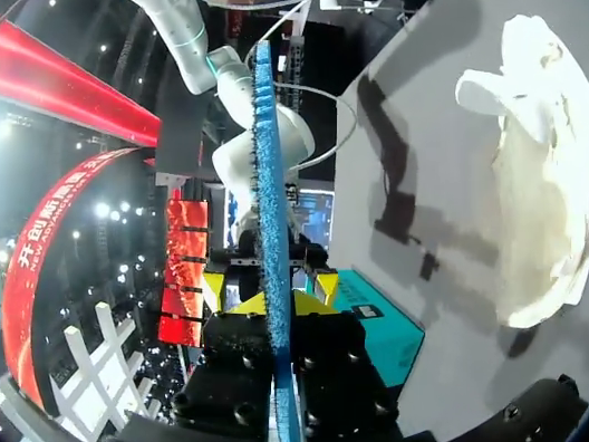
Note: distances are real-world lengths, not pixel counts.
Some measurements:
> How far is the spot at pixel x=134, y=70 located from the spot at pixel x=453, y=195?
19.8 feet
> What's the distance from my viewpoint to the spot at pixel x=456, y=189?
1.0 feet
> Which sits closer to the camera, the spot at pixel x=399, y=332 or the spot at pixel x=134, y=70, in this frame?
The spot at pixel x=399, y=332
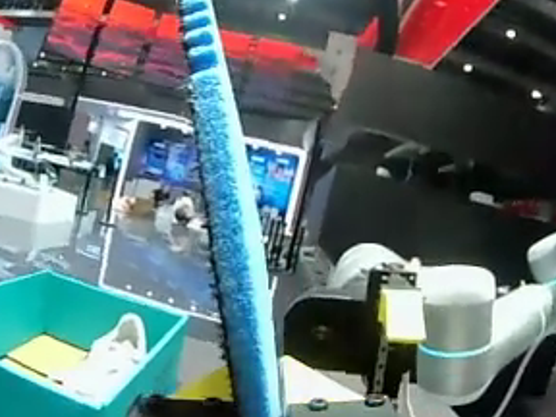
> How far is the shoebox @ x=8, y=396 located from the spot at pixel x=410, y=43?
19.4 feet
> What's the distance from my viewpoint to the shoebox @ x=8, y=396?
1.1 feet
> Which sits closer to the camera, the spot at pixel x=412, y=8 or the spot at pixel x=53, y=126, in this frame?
The spot at pixel x=412, y=8
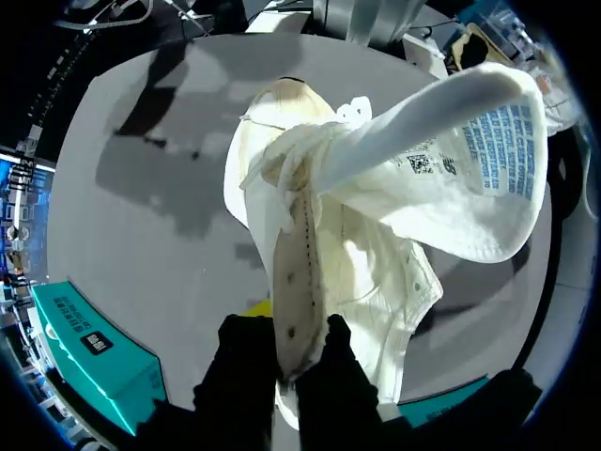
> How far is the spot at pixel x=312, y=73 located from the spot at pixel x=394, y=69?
0.5 feet
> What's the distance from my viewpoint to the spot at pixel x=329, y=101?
0.7 feet
